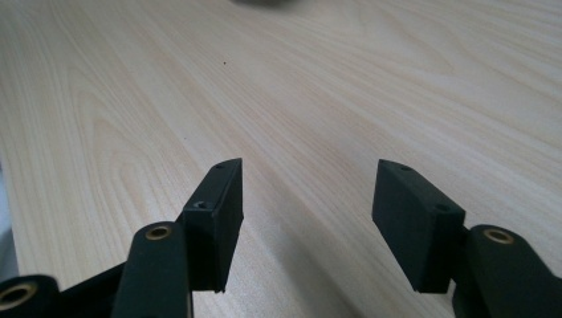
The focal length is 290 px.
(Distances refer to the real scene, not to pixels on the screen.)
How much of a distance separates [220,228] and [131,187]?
11.1 centimetres

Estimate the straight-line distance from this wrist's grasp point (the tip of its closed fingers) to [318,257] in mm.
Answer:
35

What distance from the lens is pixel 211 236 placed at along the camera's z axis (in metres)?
0.069

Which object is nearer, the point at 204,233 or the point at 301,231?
the point at 204,233

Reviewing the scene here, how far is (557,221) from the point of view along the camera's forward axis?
4.13 inches

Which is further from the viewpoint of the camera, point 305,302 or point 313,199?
point 313,199

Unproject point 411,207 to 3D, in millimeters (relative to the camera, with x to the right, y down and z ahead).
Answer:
(34, 12, 74)

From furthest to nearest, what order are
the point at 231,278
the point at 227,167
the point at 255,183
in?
the point at 255,183, the point at 231,278, the point at 227,167

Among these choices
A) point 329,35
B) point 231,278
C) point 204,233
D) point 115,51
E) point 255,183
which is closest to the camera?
point 204,233

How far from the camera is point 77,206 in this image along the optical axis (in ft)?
0.529

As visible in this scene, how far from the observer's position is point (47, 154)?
0.622 ft

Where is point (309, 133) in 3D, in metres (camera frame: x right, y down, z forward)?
(0.015, -0.013, 0.150)

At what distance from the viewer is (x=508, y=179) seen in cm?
11.6

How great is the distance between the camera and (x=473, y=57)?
15.0 cm

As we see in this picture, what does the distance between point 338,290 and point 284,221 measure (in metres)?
0.036

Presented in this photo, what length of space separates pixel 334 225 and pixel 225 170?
2.26 inches

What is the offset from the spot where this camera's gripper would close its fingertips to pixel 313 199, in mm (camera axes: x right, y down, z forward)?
(6, 12, 19)

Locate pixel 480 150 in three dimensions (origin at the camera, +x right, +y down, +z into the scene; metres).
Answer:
(0.087, -0.004, 0.125)

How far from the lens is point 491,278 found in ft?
0.169

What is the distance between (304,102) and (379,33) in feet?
0.217

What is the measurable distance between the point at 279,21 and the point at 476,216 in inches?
6.66

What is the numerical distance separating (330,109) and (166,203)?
9.9 cm

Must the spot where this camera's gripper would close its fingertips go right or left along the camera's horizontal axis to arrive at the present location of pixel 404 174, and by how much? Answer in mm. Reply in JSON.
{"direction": "right", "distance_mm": 27}

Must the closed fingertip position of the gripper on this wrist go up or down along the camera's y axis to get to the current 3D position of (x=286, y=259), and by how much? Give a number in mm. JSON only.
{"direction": "down", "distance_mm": 36}

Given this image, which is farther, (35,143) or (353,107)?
(35,143)

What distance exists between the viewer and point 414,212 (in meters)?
0.072

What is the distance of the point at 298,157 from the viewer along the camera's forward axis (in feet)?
0.473
